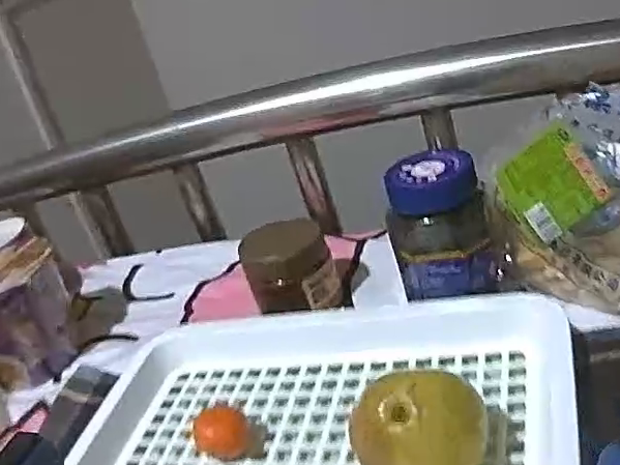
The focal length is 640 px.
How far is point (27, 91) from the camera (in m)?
1.331
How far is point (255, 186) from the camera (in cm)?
192.2
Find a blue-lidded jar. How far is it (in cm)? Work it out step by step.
Position in the image: (435, 201)
Opposite edges: (425, 152), (450, 296)
Size in pixels = √((450 - 425)² + (296 - 152)²) = 146 px
True size ≈ 10.1 cm
Distance = focal length · true size / size in pixels = 640 · 10.1 / 146 = 44.3 cm
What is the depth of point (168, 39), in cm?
177.7
